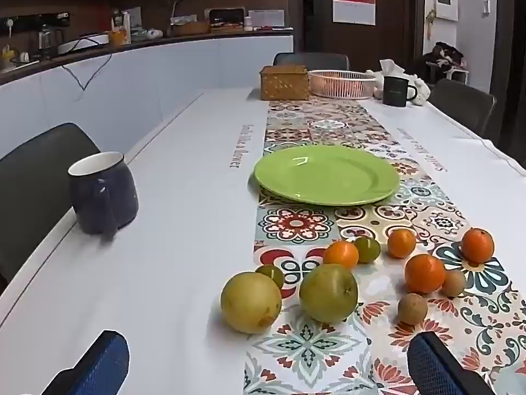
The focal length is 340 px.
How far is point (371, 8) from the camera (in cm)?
200.7
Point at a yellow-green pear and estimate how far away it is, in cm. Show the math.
Pixel: (251, 303)
Endpoints: (251, 272), (251, 334)
Span in the image = 334 - 272 = 62 px
True span ≈ 4.8 cm
Depth = focal length * true span / span in the image = 340 * 4.8 / 62 = 26.3 cm
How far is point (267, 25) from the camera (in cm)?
195.4
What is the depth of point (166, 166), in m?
0.579
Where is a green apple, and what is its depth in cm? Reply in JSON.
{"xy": [328, 292], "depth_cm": 25.4}
